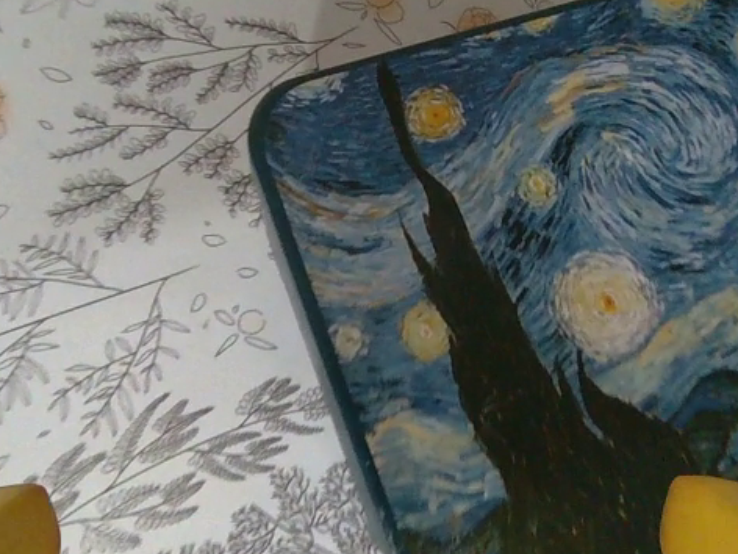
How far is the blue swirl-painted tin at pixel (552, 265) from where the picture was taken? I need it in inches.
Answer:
About 5.2 in
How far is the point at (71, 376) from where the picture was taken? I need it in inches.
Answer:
About 7.2 in
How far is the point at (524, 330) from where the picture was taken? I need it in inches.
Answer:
About 5.1 in
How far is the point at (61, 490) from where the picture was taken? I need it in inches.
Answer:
About 7.0 in
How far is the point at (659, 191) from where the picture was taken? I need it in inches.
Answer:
About 5.5 in
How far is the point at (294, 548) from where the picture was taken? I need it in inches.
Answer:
About 7.3 in
